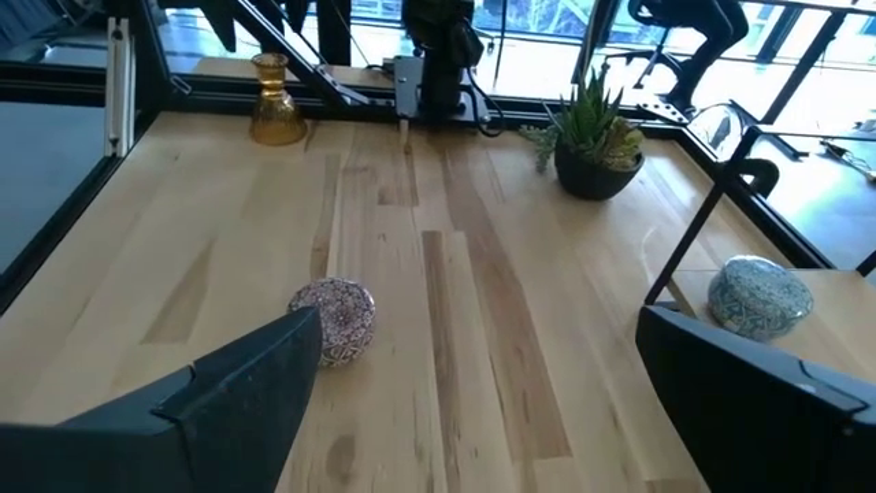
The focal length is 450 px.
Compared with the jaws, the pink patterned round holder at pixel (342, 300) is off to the left.
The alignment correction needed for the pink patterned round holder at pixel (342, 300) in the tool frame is 9 cm to the left and 9 cm down.
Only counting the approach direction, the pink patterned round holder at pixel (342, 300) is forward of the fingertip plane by 19 cm.
